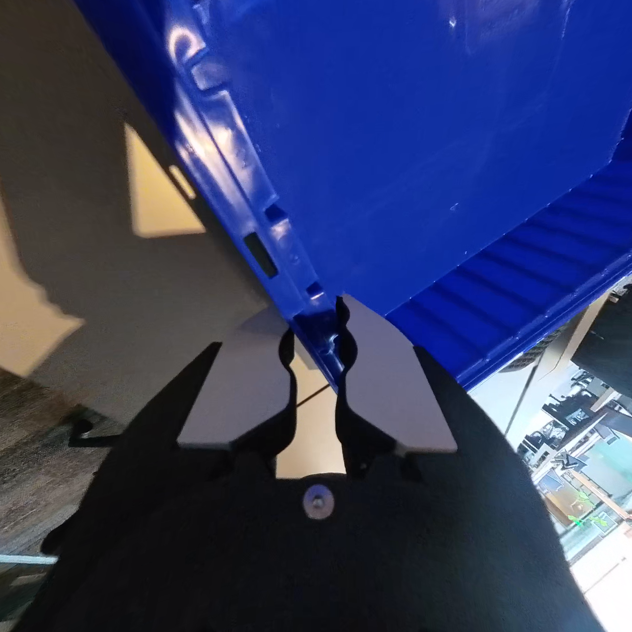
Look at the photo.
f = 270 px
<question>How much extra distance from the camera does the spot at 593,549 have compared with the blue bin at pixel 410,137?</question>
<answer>3853 mm</answer>
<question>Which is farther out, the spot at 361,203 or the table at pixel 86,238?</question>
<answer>the spot at 361,203</answer>
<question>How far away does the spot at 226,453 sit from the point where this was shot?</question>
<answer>62 mm</answer>
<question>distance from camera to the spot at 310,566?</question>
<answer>42 mm</answer>
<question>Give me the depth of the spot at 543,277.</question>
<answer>228 mm</answer>
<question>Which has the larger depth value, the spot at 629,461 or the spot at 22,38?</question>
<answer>the spot at 629,461</answer>
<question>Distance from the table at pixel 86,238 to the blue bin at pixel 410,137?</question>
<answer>196 mm</answer>
